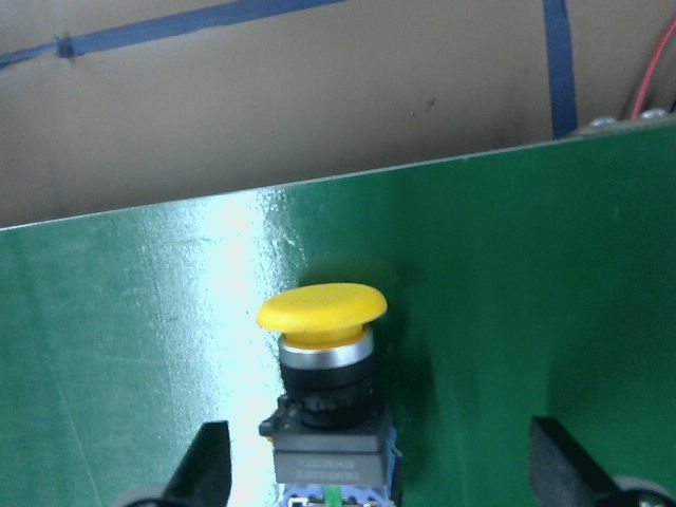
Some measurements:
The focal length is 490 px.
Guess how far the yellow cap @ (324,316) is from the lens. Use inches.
about 5.7 inches

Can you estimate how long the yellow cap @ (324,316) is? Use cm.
about 3.9 centimeters

